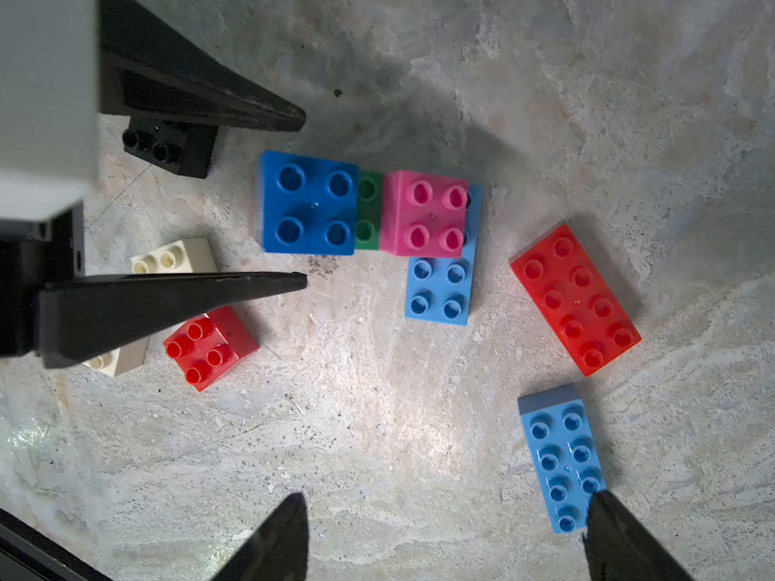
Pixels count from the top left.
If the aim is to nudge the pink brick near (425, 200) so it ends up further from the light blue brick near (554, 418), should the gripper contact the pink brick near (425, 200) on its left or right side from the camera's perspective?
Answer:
right
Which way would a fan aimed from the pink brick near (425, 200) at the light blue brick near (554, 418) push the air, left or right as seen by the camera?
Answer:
right
